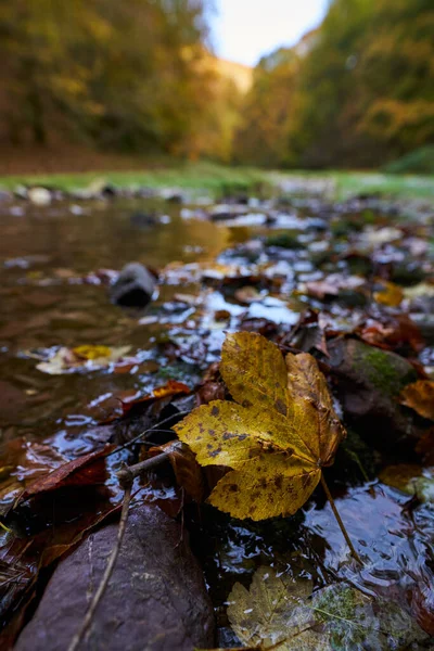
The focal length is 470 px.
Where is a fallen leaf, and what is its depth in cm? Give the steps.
Pixel: (265, 430)
Edges: (260, 519), (269, 343)
Apparent size = √((269 − 260)² + (519 − 343)²) = 176 px
Physical size ≈ 10.3 cm
Distance from the camera = focal length × physical size ÷ apparent size = 470 × 10.3 ÷ 176 = 27.5 cm
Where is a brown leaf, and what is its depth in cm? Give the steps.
Pixel: (72, 474)
Edges: (15, 503), (115, 446)
Apparent size = √((115 − 15)² + (503 − 446)²) = 115 px
Physical size ≈ 7.2 cm
Distance from the camera = focal length × physical size ÷ apparent size = 470 × 7.2 ÷ 115 = 29.4 cm
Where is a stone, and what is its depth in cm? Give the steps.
Pixel: (372, 392)
Edges: (347, 339), (399, 444)
Apparent size = √((399 − 347)² + (444 − 339)²) = 117 px
Physical size ≈ 9.2 cm
Distance from the camera = focal length × physical size ÷ apparent size = 470 × 9.2 ÷ 117 = 37.0 cm
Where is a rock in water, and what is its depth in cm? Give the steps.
Pixel: (133, 286)
Edges: (117, 304), (147, 269)
Apparent size = √((147 − 117)² + (304 − 269)²) = 46 px
Physical size ≈ 6.8 cm
Distance from the camera = focal length × physical size ÷ apparent size = 470 × 6.8 ÷ 46 = 69.5 cm
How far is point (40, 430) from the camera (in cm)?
39.1
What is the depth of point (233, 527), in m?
0.300
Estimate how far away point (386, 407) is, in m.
0.361
